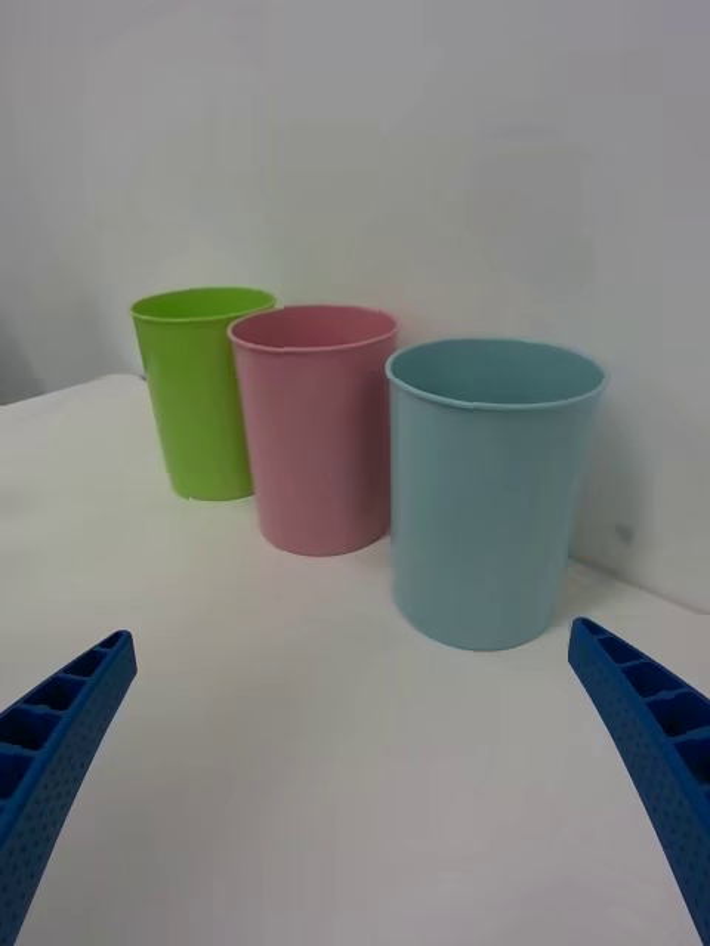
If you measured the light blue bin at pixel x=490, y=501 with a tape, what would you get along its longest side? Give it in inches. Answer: 10.5 in
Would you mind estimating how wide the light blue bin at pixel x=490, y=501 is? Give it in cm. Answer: 14.4 cm
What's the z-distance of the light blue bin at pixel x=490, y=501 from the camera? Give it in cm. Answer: 41.2 cm
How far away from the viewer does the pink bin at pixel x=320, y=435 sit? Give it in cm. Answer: 53.6 cm
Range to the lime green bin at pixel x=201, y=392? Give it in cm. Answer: 63.0 cm
